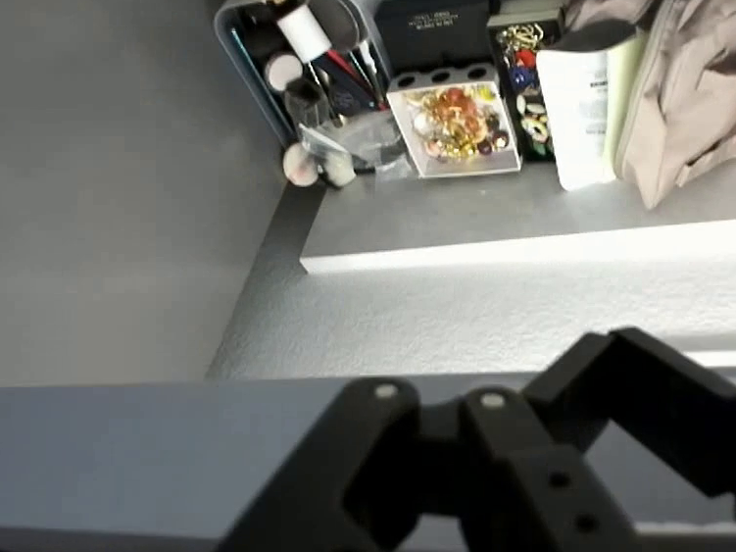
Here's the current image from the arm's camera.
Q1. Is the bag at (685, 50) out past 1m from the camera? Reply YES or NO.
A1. NO

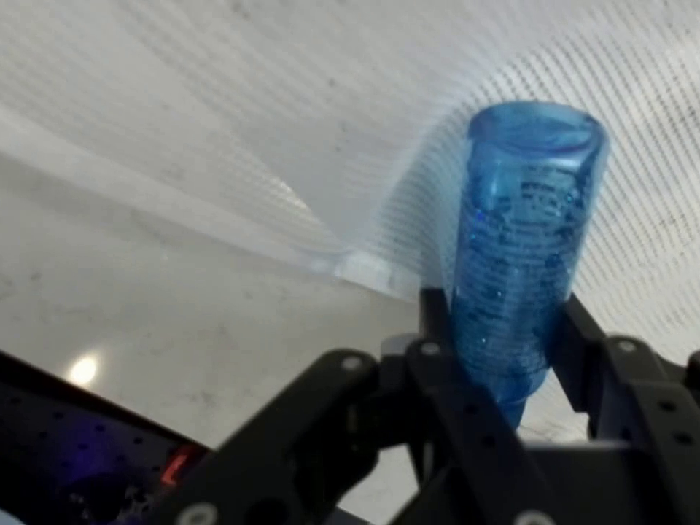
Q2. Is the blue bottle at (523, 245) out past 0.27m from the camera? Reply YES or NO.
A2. NO

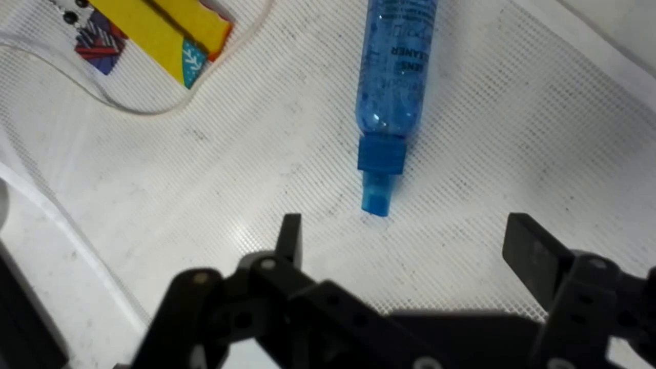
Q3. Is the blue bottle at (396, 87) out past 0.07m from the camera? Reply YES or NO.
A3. YES

